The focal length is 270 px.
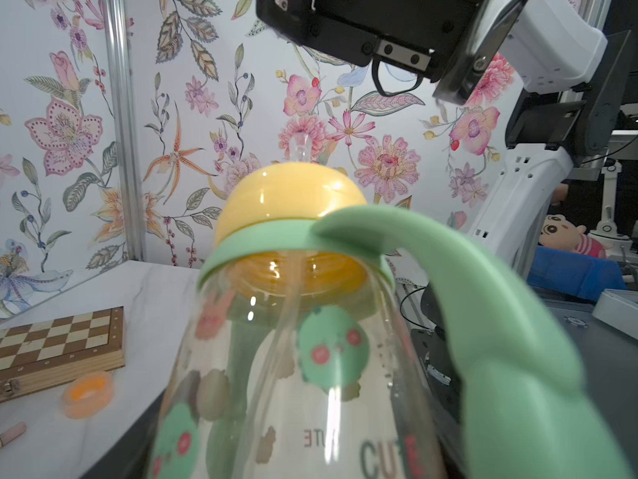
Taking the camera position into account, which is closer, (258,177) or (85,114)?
(258,177)

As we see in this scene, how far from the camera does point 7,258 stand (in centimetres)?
46.7

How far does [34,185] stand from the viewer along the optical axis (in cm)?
49.6

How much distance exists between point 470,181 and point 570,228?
0.374 m

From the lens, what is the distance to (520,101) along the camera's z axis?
384 millimetres

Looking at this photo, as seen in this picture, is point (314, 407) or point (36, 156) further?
point (36, 156)

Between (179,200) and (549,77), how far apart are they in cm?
77.5

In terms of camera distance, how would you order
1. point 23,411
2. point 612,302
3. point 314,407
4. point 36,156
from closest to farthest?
point 314,407 → point 23,411 → point 36,156 → point 612,302

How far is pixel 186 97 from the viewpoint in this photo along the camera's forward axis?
0.658 m

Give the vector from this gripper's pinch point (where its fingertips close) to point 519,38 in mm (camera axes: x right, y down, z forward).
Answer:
(211, -241, 190)

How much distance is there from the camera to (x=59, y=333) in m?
0.375

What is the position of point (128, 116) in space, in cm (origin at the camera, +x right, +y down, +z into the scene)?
(-50.8, -30.8, 67.0)

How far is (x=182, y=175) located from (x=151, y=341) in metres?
0.442

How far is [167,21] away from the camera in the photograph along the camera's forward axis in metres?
0.617

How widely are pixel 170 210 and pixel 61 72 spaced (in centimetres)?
35.4

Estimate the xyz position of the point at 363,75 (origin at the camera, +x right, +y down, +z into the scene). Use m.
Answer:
(0.099, -0.353, 0.619)

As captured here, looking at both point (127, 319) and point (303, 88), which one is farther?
point (303, 88)

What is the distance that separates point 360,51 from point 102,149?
743 millimetres

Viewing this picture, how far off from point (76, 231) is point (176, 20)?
533 millimetres

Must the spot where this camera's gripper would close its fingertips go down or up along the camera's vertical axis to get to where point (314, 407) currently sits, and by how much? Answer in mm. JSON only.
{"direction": "up", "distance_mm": 19}

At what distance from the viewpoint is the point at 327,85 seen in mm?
630

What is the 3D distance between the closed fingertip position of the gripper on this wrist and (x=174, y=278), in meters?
0.634

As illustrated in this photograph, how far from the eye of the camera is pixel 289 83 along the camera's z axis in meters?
0.633

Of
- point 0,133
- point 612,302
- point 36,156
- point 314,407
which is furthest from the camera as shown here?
point 612,302

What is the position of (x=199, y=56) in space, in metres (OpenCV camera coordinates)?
(-0.295, -0.423, 0.632)

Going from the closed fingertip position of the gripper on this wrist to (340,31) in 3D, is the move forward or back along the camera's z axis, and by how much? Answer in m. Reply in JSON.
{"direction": "forward", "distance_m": 0.076}

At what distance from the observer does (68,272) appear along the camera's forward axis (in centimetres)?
58.7
